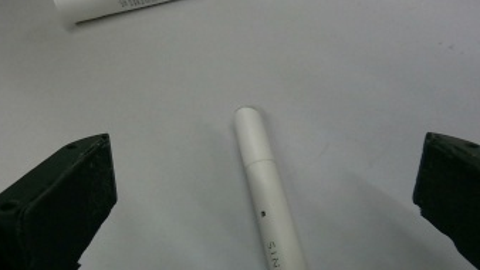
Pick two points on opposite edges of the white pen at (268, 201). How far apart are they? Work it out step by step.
Actual size ≈ 1.3 cm
Edge pixels: (253, 206), (286, 197)
Size in pixels = sqrt((286 - 253)^2 + (206 - 197)^2) = 34 px
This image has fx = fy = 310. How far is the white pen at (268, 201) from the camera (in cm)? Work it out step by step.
Depth = focal length * actual size / size in pixels = 310 * 1.3 / 34 = 11.9 cm
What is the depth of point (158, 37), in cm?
18.3
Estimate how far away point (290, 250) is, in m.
0.103
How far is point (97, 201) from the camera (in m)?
0.077
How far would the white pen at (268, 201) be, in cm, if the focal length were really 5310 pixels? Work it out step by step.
Depth = focal length * actual size / size in pixels = 5310 * 1.3 / 34 = 203.0 cm
